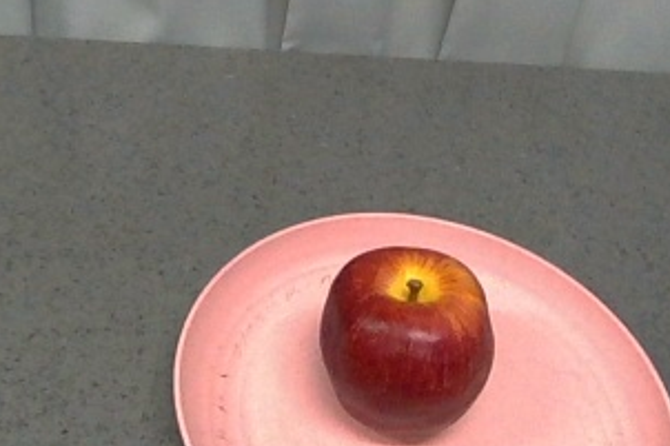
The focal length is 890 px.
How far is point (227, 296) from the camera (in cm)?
44.7
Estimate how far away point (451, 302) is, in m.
0.374
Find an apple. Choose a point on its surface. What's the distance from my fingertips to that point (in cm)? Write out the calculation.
Where the fingertips would meet: pixel (317, 271), depth ≈ 10.2 cm
Apple: pixel (402, 336), depth ≈ 36.5 cm
Forward = object depth - fingertip depth = 36.5 - 10.2 = 26.3 cm
Right of the fingertips ≈ 6.2 cm
Down from the fingertips ≈ 7.4 cm
Straight-line distance = √(forward² + right² + down²) = √(26.3² + 6.2² + 7.4²) = 28.0 cm
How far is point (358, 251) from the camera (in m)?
0.486
